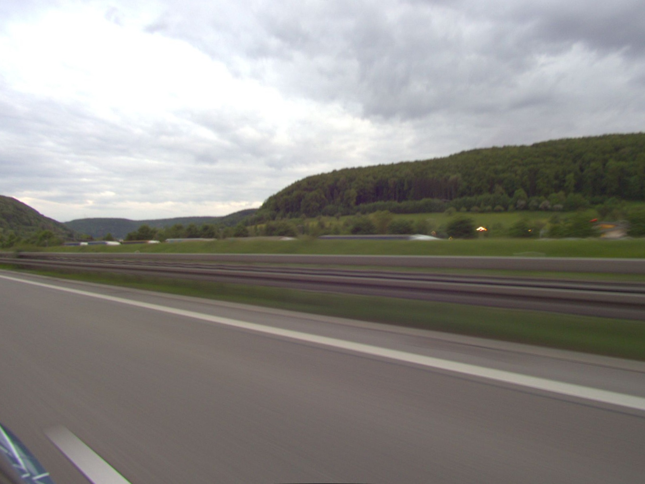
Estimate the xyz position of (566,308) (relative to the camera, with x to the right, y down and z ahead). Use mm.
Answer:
(3235, 860, 5305)

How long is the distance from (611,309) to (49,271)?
25.8 m

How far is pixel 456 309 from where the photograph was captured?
7.08m

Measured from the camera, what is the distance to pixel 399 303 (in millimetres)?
8367

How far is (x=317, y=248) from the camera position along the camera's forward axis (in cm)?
3833

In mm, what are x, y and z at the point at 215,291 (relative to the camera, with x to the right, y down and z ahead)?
(-3048, 1384, 11563)

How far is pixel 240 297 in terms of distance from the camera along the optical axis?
10.9m

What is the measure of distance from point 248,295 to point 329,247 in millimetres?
26873

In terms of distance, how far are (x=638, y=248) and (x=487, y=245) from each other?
8397 millimetres

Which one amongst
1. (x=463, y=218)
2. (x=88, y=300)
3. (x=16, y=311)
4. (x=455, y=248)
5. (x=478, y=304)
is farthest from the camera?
(x=463, y=218)

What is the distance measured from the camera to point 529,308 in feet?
18.4

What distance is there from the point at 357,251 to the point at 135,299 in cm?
2431

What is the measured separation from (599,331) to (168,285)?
1234 cm

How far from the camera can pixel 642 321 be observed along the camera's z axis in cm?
474

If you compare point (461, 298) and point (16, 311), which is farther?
point (16, 311)

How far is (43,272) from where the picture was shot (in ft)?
73.8

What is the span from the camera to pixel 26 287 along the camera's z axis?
1587cm

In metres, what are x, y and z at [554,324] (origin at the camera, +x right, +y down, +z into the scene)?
(3.41, 1.17, 5.89)

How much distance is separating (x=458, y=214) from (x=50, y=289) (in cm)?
7242

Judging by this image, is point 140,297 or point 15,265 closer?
point 140,297

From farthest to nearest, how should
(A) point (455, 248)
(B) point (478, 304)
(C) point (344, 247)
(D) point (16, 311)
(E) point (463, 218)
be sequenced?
(E) point (463, 218) > (C) point (344, 247) > (A) point (455, 248) > (D) point (16, 311) > (B) point (478, 304)

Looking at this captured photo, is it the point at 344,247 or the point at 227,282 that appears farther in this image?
the point at 344,247

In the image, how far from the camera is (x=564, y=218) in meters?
66.7
